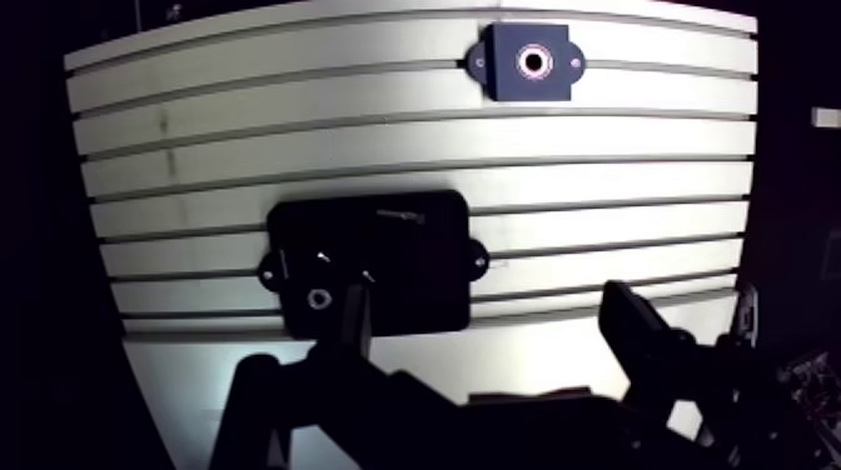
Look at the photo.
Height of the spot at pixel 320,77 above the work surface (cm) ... 0
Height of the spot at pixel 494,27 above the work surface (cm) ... 2
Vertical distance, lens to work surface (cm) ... 47
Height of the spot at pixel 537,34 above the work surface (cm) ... 2
